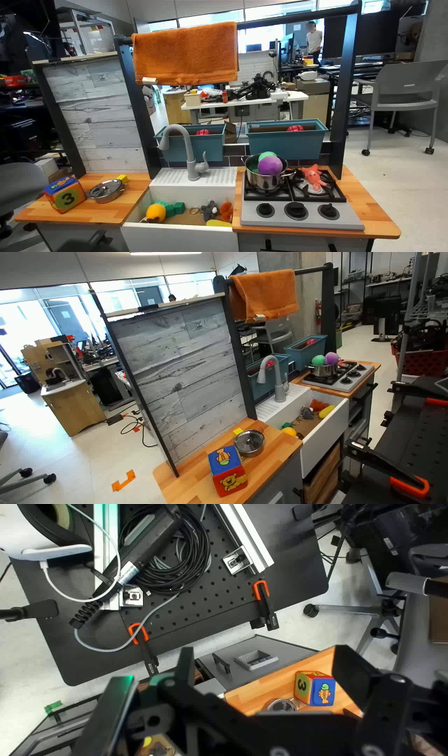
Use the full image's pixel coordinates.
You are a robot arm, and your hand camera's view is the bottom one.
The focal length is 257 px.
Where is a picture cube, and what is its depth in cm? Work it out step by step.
Location: (314, 688)
Opposite edges: (294, 688), (335, 690)
Size in the image = √((335 − 294)² + (690 − 688)²) = 41 px
Actual size ≈ 10.5 cm
Depth = focal length × actual size ÷ size in the image = 257 × 10.5 ÷ 41 = 65.8 cm
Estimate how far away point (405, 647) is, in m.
1.005
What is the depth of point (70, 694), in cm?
114.5
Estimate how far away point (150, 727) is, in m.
0.100
